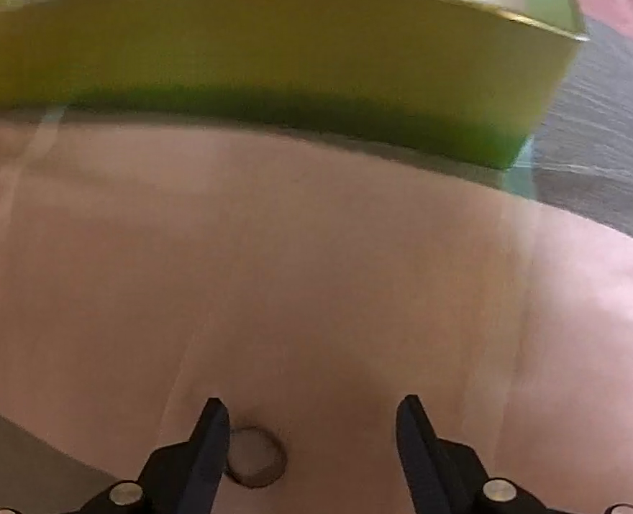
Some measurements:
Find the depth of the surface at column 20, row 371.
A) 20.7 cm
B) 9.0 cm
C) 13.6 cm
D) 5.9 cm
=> C
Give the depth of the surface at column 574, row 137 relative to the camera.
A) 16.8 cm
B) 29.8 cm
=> A
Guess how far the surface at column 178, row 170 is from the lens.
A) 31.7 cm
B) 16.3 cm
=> B
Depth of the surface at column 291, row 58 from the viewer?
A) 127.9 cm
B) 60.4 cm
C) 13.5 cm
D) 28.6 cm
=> C
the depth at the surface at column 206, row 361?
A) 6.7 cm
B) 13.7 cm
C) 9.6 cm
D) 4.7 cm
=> B
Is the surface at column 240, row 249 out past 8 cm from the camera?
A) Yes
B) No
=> A
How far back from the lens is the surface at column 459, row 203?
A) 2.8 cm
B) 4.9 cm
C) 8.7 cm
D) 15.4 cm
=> D
